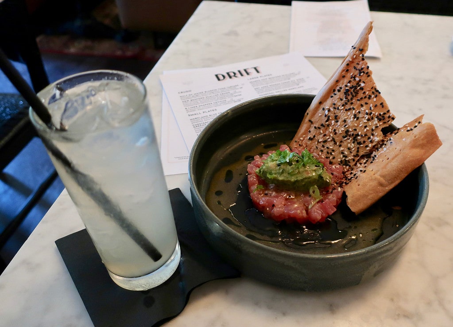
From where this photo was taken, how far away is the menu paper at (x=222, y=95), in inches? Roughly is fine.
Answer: 22 inches.
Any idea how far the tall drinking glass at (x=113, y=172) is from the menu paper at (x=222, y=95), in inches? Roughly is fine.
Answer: Roughly 11 inches.
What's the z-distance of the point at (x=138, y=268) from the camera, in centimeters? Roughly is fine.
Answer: It's 36 centimeters away.
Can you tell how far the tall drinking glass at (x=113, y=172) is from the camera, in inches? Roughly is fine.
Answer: Somewhere near 13 inches.
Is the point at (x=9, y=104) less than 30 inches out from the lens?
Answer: yes
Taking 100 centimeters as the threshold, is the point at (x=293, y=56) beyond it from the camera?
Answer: no
